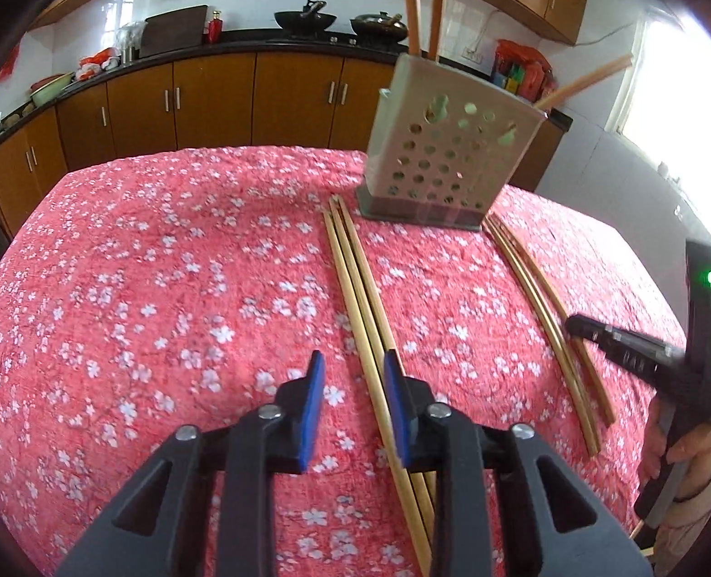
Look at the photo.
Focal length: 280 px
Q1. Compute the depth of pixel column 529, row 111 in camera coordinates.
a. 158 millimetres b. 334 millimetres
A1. a

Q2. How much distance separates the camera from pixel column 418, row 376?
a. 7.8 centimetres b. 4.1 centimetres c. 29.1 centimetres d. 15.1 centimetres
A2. d

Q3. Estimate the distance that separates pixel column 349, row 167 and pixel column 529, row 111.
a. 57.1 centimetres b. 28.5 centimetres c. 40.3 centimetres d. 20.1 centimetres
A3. d

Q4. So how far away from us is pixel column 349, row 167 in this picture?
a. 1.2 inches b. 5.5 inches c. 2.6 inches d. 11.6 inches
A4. d

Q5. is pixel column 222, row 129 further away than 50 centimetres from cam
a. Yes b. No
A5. a

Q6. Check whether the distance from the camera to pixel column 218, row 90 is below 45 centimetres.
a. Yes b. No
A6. b

